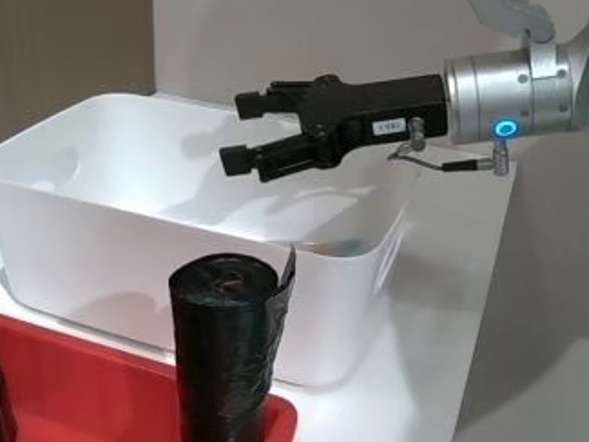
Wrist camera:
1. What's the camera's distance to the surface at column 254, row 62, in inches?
37.1
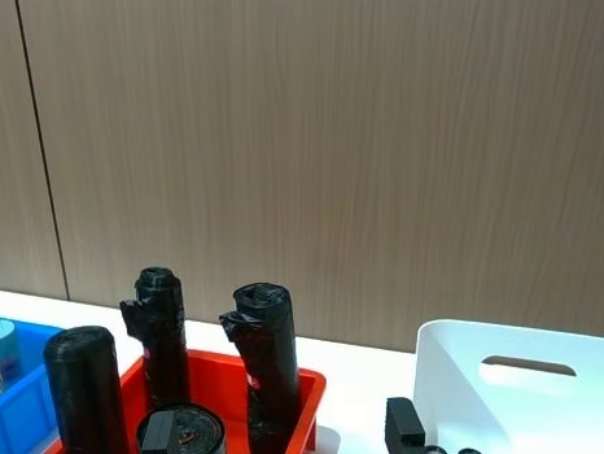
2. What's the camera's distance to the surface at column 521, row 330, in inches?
17.7
